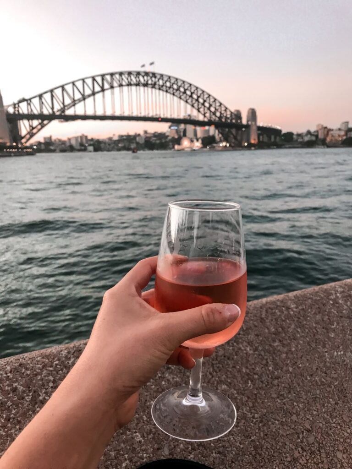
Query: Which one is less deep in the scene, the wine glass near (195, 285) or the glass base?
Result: the wine glass
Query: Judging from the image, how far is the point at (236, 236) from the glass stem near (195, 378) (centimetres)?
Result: 12.9 centimeters
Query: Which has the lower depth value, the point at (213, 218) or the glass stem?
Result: the point at (213, 218)
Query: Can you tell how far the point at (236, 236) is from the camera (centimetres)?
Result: 36.5 centimeters
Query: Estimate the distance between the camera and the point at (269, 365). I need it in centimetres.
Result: 49.9 centimeters
